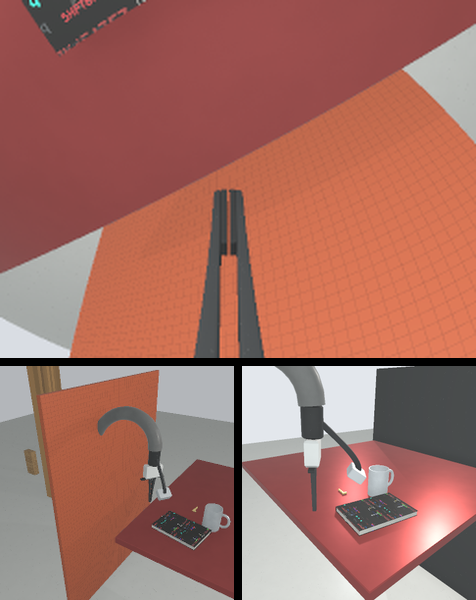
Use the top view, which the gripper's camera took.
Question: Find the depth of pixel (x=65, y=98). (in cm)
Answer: I'd say 14.4cm.

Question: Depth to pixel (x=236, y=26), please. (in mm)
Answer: Roughly 125mm.

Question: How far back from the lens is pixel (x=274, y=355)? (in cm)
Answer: Approximately 39.7cm.

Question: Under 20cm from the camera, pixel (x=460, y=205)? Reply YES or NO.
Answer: NO

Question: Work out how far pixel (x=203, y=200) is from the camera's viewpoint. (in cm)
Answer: The depth is 71.1cm.

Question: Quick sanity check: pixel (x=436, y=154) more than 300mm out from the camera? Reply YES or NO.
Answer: YES

